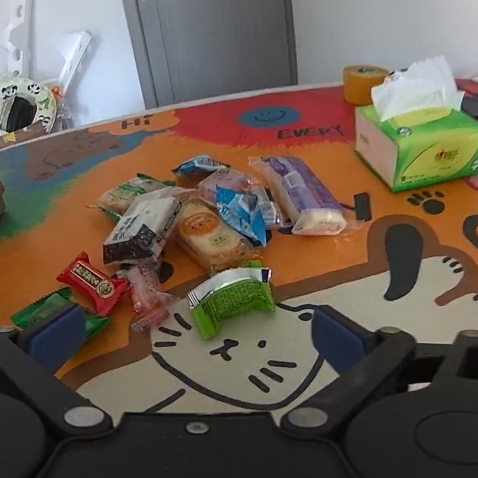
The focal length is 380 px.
will need to grip the blue packet at (238, 208), how wide is it
A rough figure will do. Tell me briefly.
roughly 32 millimeters

What's the straight distance from the tissue box at (431, 146) over to the blue packet at (238, 208)? A rough figure will do. Tell me briefly.
About 206 millimeters apart.

How far is the blue packet at (238, 208) from where the picture was taken? A rough figure will do. Tell me briefly.
297 millimeters, roughly.

